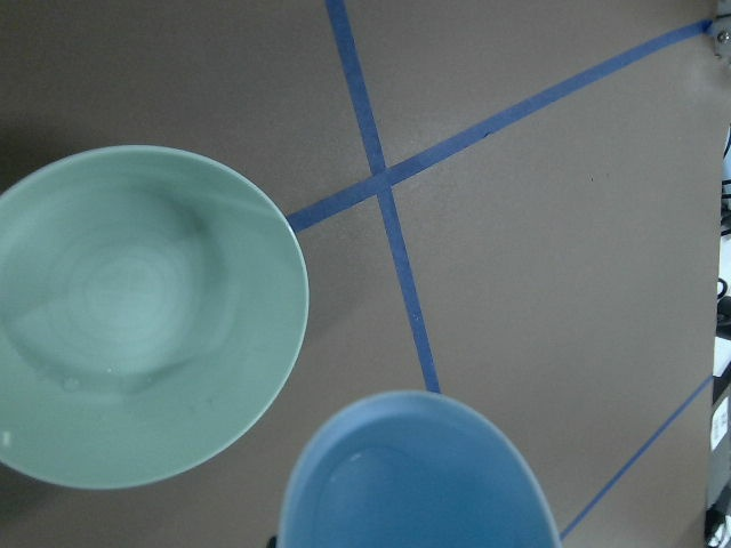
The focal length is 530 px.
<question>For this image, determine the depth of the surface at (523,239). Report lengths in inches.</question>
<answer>14.2</answer>
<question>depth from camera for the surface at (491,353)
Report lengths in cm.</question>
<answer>36.7</answer>
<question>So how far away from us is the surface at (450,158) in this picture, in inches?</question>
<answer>12.1</answer>
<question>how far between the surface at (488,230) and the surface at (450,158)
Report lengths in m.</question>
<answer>0.058</answer>
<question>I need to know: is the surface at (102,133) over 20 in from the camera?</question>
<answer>No.</answer>
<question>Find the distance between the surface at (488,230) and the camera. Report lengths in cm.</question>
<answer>33.8</answer>
